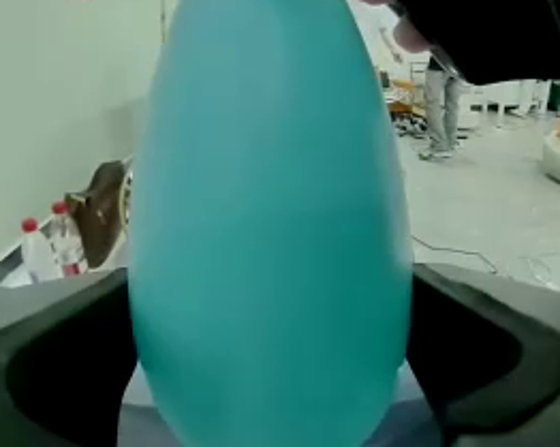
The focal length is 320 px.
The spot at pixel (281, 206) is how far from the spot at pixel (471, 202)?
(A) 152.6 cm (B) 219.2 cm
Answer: (B) 219.2 cm
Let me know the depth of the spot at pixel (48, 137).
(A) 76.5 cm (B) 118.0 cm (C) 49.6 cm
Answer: (A) 76.5 cm
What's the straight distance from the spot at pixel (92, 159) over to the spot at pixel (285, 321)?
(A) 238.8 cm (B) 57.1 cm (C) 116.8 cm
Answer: (C) 116.8 cm
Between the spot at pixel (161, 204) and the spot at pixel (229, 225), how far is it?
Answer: 1.8 cm
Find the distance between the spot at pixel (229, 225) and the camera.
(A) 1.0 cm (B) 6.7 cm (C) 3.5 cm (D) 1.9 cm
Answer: (B) 6.7 cm
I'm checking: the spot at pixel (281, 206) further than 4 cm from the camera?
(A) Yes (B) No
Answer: (A) Yes
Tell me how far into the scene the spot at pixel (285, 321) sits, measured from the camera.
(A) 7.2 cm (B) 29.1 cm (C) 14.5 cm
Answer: (A) 7.2 cm
